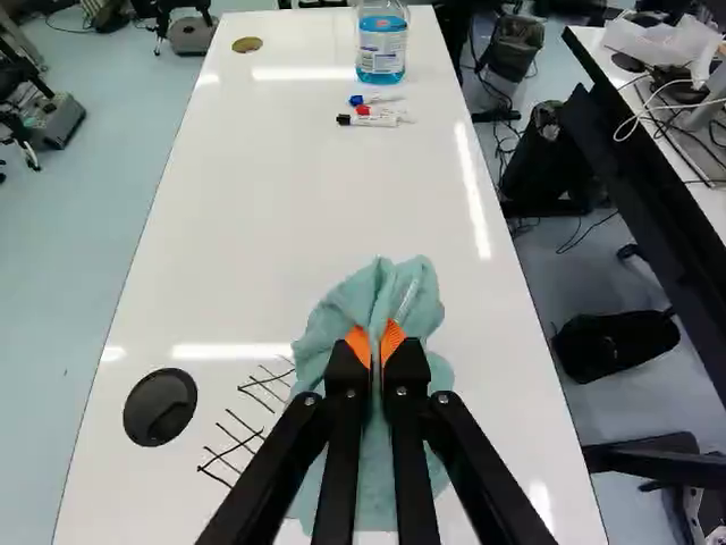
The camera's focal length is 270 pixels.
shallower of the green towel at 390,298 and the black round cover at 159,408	the green towel
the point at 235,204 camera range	45.9 cm
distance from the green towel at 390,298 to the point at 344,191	34.4 cm
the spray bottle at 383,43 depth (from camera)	53.7 cm
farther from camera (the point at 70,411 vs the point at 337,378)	the point at 70,411
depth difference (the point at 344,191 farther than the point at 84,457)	17.0 cm
